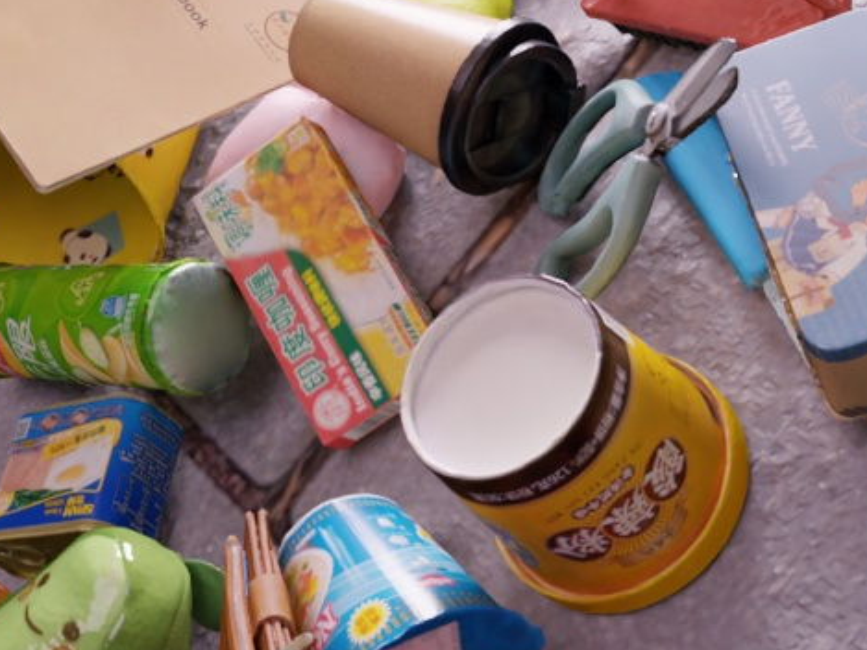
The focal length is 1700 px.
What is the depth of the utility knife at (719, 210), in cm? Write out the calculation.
Edges: (640, 76), (783, 320)
Real size across the view ≈ 12.8 cm
Size in pixels = sqrt((783 - 640)^2 + (320 - 76)^2) = 283 px
Distance from the camera = focal length * real size / size in pixels = 1700 * 12.8 / 283 = 76.9 cm
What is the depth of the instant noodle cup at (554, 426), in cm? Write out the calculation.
Edges: (442, 312), (704, 571)
Real size across the view ≈ 15.4 cm
Size in pixels = sqrt((704 - 442)^2 + (571 - 312)^2) = 368 px
Distance from the camera = focal length * real size / size in pixels = 1700 * 15.4 / 368 = 71.1 cm
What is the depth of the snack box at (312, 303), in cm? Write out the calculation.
Edges: (249, 153), (394, 416)
Real size across the view ≈ 15.3 cm
Size in pixels = sqrt((394 - 249)^2 + (416 - 153)^2) = 300 px
Distance from the camera = focal length * real size / size in pixels = 1700 * 15.3 / 300 = 86.7 cm
